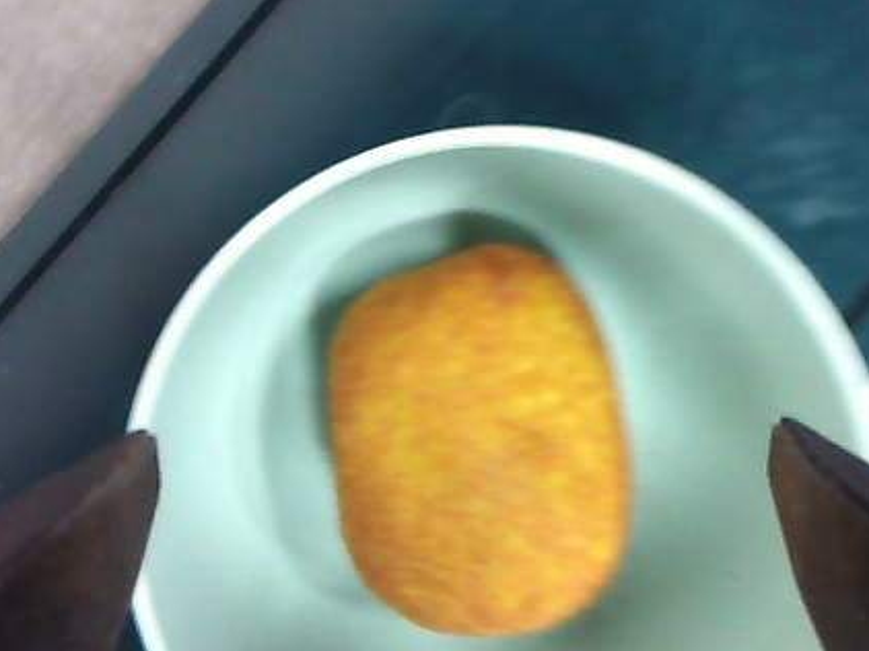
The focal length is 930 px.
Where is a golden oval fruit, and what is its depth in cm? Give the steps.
Position in the image: (478, 441)
Edges: (449, 253), (507, 633)
Apparent size = √((507 - 449)² + (633 - 253)²) = 384 px
True size ≈ 6.8 cm
Distance = focal length · true size / apparent size = 930 · 6.8 / 384 = 16.5 cm
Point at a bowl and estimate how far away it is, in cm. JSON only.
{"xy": [721, 349], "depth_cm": 17.3}
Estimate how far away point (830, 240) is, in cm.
20.4
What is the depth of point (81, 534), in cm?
10.2
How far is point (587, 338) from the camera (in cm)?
17.2
